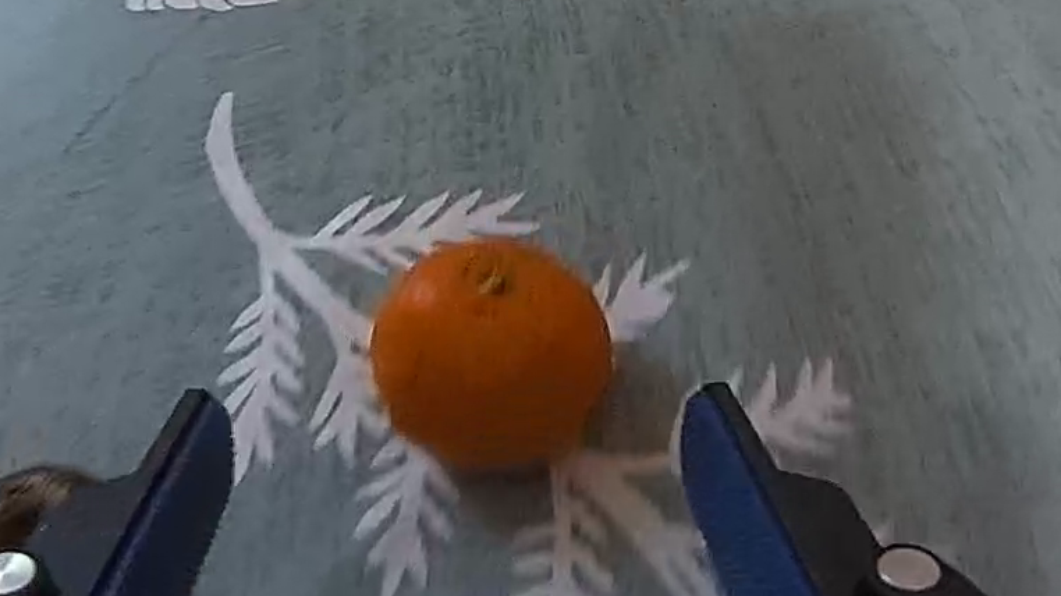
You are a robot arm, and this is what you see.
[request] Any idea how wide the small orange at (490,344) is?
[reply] 0.038 metres
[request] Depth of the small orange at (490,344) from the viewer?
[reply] 0.129 metres
